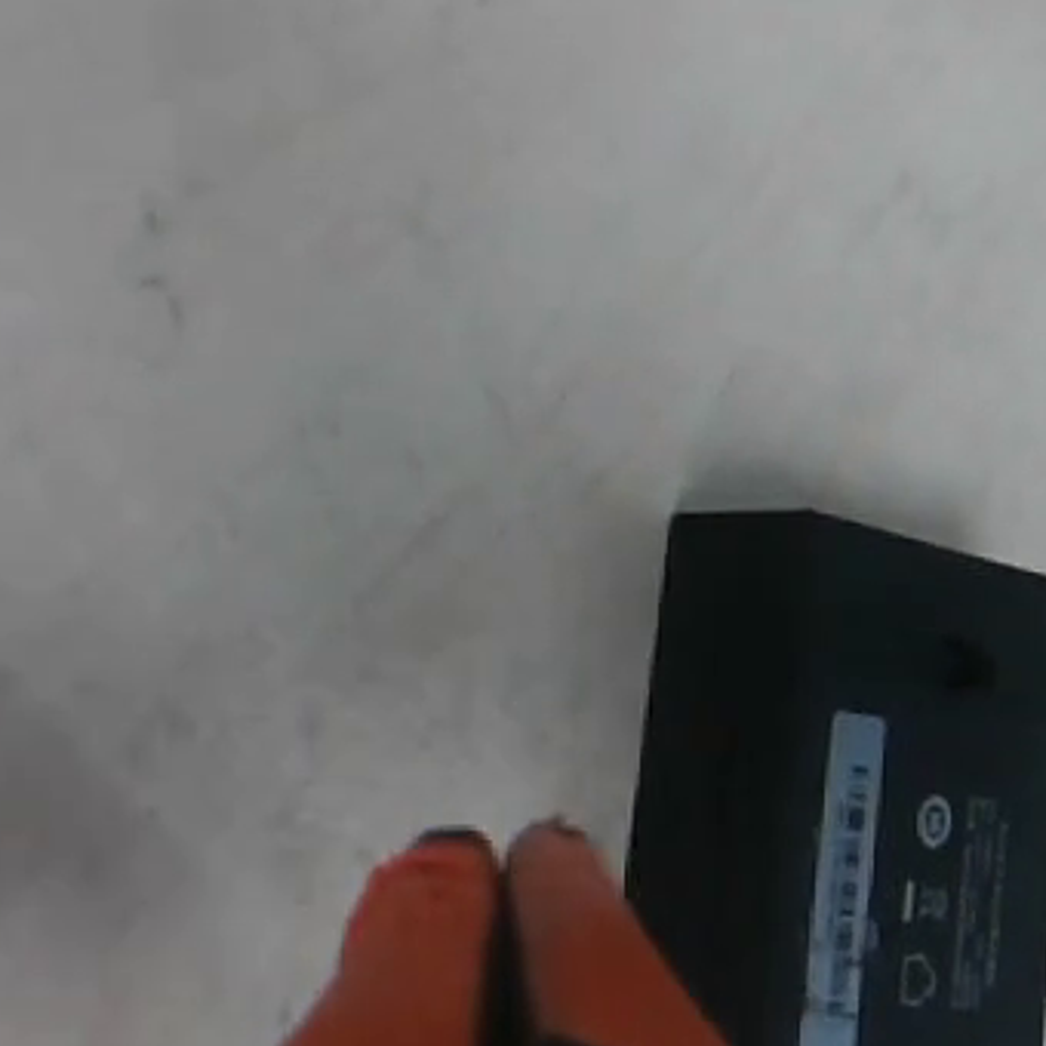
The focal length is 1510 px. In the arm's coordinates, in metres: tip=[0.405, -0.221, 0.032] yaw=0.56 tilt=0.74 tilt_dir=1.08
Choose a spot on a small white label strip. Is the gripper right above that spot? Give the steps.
Small white label strip: pixel (844, 841)
Spot straight below the gripper: (238, 844)
Gap right in the picture ≈ 0.064 m
Gap up in the picture ≈ -0.003 m
Picture right, in the arm's axes = (cos(yaw), sin(yaw)) = (cos(0.56), sin(0.56)) = (0.847, 0.531)
Picture up, in the arm's axes = (-sin(yaw), cos(yaw)) = (-0.531, 0.847)
Move = gap right × picture right + gap up × picture up = 0.064 × (0.847, 0.531) + (-0.003) × (-0.531, 0.847) = (0.056, 0.031) m
Target = tip + move = (0.405, -0.221) + (0.056, 0.031) = (0.461, -0.190) m
Distance to move = √(0.056² + 0.031²) = 0.064 m
Lined up (within 0.02 m)? 0.064 ≥ 0.02, so no
